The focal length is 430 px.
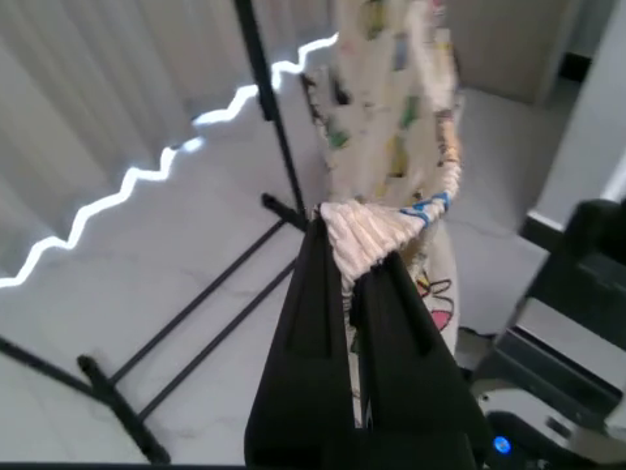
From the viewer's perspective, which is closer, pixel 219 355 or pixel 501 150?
pixel 219 355

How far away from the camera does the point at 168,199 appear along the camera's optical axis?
149.9cm

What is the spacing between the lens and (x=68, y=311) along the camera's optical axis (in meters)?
1.27

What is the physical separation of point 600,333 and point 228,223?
42.90 inches

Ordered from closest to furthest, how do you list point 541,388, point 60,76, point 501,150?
point 541,388 < point 60,76 < point 501,150

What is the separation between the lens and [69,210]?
4.601ft

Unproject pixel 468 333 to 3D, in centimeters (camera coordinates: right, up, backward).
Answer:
(30.8, -19.5, -84.2)

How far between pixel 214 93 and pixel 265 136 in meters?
0.24

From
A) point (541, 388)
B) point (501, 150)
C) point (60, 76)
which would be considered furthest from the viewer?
point (501, 150)

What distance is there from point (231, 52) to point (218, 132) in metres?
0.30

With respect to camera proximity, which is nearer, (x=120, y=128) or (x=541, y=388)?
(x=541, y=388)

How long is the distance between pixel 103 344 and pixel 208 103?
92.0cm

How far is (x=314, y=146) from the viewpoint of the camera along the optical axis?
1.57 metres

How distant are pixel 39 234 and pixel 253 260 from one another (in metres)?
0.71

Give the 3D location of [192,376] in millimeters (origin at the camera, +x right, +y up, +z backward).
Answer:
(-317, -372, -1106)

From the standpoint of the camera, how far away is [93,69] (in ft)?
3.85

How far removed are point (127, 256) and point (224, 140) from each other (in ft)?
1.89

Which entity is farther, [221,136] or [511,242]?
[221,136]

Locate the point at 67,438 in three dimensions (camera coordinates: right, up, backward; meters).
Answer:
(-0.620, -0.512, -1.047)

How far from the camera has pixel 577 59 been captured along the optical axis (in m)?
1.53

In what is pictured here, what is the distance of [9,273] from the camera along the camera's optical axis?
1340 millimetres

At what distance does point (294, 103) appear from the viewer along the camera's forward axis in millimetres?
1719

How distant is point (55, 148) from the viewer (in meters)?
1.23
